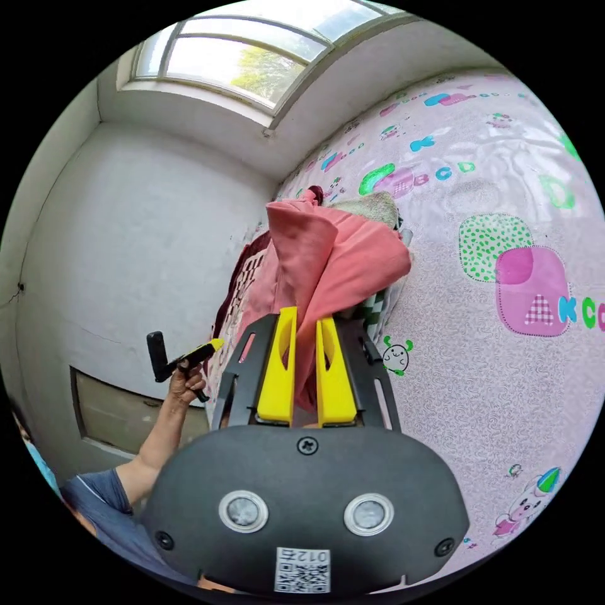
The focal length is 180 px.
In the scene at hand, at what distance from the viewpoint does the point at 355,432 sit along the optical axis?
1.90 inches

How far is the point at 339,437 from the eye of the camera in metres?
0.047

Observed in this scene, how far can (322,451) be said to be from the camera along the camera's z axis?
43 millimetres

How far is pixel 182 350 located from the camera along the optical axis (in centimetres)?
136.7

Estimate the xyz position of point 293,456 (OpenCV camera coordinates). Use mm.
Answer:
(-3, 45, 42)

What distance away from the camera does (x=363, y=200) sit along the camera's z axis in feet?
0.976

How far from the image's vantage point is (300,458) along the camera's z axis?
4.2cm

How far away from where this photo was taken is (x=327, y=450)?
0.044 metres

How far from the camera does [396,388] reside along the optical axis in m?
0.261

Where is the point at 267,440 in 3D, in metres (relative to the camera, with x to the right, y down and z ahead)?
(-0.011, 0.042, 0.046)

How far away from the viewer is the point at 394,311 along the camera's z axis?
31.9 cm
